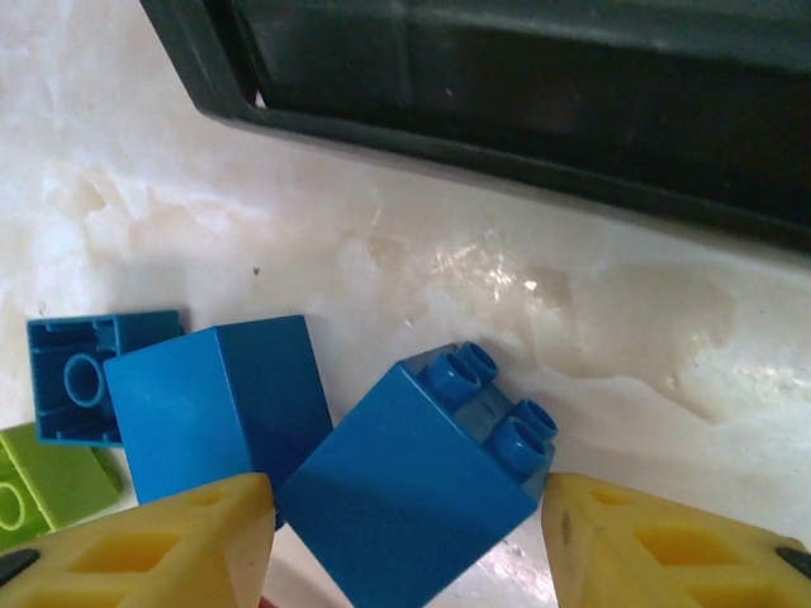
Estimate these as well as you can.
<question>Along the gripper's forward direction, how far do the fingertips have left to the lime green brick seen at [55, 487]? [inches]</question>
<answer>Approximately 1 inch.</answer>
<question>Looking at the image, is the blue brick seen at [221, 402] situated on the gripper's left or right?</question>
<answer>From what I can see, left.</answer>
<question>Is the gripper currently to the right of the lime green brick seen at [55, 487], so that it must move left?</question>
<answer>yes</answer>
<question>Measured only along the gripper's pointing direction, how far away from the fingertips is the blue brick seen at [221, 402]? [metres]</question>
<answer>0.01 metres from the fingertips.</answer>
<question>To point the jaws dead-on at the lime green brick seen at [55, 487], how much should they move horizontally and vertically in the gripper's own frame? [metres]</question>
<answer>The gripper should go 0.09 metres to the left and 0.03 metres down.</answer>
